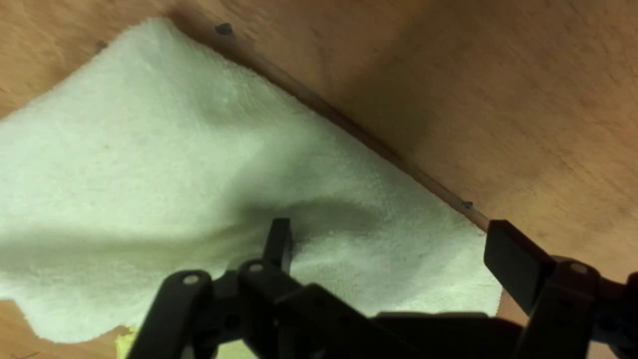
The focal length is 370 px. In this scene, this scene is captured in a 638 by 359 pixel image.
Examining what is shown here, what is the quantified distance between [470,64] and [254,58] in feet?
0.308

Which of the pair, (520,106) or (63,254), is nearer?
(63,254)

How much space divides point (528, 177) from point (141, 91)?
0.610ft

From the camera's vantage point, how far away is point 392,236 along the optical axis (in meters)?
0.169

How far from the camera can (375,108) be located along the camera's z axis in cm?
16.7

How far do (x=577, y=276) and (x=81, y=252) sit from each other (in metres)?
0.179

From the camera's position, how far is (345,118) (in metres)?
0.168

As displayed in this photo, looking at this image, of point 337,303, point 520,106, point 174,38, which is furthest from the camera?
point 520,106

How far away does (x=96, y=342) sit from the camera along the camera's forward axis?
211mm

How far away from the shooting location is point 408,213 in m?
0.171

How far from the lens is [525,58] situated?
162 millimetres

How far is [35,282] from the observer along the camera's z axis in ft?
0.461

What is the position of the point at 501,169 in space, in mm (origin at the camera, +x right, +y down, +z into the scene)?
(93, -6, 188)

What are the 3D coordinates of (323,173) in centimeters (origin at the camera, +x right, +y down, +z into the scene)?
(0.1, -0.3, 15.7)

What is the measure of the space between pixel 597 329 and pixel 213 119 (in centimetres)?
14.8

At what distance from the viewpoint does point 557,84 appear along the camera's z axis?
16.9cm

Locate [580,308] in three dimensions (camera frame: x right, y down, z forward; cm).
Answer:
(6.4, 3.1, 8.9)

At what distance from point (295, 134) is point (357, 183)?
0.115 feet

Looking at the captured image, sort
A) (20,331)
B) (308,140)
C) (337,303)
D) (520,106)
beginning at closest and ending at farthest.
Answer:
(337,303), (308,140), (520,106), (20,331)

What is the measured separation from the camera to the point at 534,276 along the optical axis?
0.126 m

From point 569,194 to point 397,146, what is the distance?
0.339 feet

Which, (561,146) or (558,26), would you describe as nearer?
(558,26)
